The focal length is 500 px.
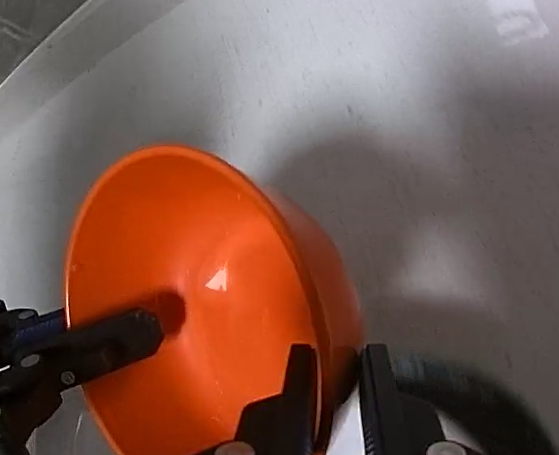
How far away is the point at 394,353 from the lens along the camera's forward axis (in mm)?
235

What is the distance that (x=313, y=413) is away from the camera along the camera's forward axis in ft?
0.337

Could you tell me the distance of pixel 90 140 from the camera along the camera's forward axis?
0.443 metres

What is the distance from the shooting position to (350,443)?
0.774 feet

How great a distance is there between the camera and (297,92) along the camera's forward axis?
0.306 m

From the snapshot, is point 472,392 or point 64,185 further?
point 64,185

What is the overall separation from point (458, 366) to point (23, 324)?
0.193 m

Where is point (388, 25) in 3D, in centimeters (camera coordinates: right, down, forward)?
(6.4, -12.3, 27.8)

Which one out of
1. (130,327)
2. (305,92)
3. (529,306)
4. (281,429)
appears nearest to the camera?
(281,429)

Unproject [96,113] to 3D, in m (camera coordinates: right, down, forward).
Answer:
(-0.178, -0.108, 0.447)

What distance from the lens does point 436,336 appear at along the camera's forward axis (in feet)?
0.738

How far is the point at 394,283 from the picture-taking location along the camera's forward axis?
24.3 centimetres

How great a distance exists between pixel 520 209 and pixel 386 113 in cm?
9.3

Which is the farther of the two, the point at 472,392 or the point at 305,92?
the point at 305,92

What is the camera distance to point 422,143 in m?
0.250

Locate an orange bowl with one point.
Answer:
(202, 286)

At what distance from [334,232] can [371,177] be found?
0.036m

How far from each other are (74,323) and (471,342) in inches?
6.77
